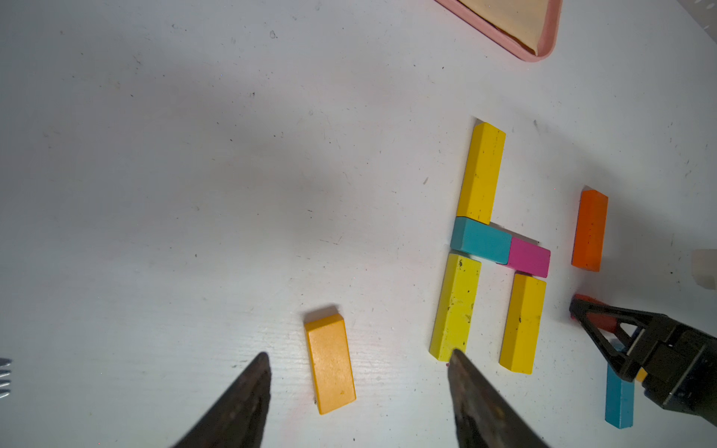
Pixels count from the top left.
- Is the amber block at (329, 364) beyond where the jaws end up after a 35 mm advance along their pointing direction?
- yes
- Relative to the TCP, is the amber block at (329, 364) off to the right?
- no
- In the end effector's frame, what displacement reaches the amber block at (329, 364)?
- 20 mm left; 83 mm down; 57 mm forward
